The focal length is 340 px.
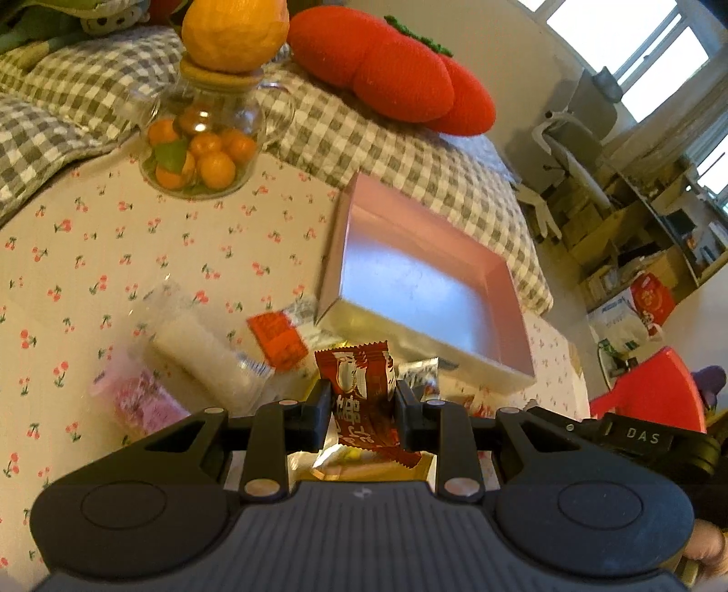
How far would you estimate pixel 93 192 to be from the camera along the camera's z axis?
0.24m

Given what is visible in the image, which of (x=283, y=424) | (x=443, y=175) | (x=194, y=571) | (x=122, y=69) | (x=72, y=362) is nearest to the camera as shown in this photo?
(x=194, y=571)

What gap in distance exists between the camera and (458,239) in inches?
17.33

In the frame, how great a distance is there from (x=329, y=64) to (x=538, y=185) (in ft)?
7.32

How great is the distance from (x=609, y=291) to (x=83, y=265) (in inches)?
85.70

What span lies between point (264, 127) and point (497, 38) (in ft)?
6.82

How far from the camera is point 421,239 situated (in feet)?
1.45

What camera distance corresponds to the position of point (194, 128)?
262mm

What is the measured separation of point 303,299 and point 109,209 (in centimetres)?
21.0

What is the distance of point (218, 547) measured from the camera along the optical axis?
4.1cm

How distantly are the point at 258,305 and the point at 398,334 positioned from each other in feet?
0.39

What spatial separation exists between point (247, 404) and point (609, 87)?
7.637 ft

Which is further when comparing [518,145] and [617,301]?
[518,145]

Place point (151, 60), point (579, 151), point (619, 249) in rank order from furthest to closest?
point (619, 249) → point (579, 151) → point (151, 60)

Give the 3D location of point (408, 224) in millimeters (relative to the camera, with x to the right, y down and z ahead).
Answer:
(62, -110, 427)

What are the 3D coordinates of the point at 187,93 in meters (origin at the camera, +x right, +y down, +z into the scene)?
(-0.154, -0.192, 0.226)

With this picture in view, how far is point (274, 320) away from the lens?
267 mm

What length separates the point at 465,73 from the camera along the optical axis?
1.334 ft

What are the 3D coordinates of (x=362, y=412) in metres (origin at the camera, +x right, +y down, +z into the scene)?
(0.001, 0.042, 0.133)

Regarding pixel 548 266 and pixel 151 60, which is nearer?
pixel 151 60

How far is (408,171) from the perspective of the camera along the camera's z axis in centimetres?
42.3

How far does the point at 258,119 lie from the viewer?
11.93 inches

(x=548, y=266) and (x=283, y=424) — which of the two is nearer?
(x=283, y=424)
